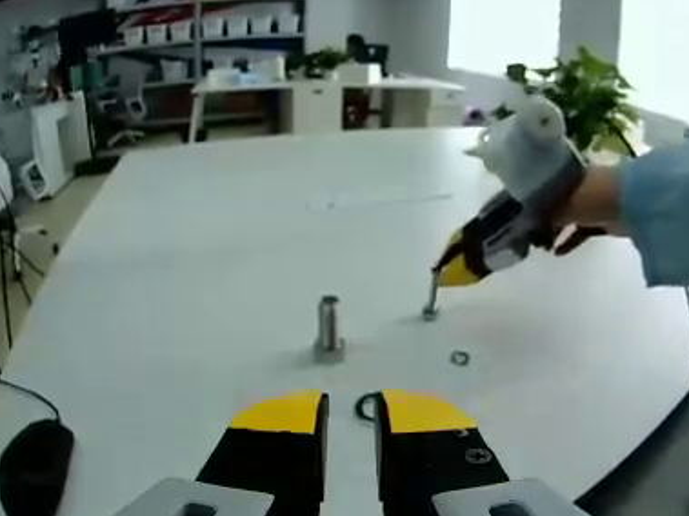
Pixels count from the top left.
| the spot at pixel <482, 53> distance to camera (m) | 3.470 |
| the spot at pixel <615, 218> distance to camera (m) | 0.253 |
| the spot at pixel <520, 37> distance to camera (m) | 2.893 |
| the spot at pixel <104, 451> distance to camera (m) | 0.250 |
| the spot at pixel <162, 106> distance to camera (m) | 4.364 |
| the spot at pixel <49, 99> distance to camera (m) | 3.137 |
